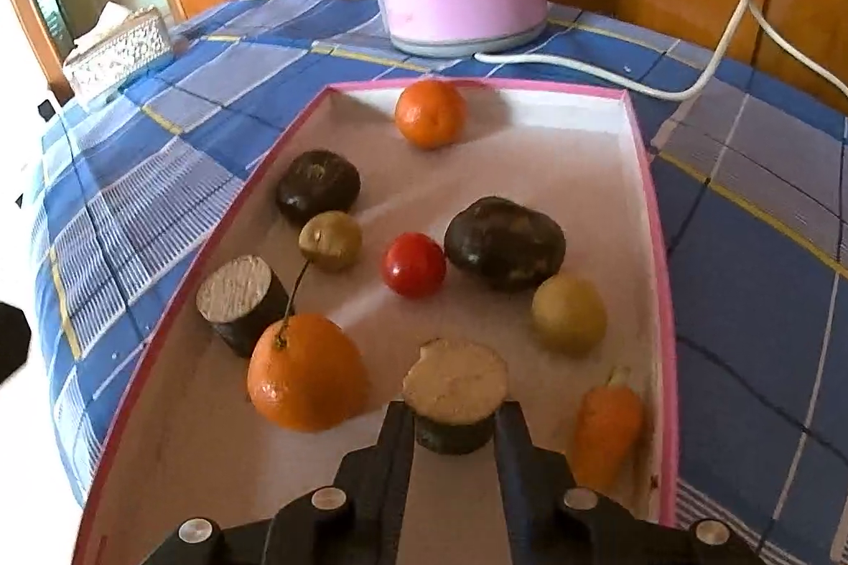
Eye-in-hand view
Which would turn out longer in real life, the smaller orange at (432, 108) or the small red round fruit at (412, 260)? The smaller orange
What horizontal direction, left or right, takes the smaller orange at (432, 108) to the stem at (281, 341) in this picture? Left
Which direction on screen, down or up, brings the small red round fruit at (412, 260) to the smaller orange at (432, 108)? Up
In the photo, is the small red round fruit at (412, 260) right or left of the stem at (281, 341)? Right
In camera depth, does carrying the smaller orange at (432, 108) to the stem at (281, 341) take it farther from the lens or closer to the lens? Closer
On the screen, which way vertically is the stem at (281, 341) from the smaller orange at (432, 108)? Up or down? Down
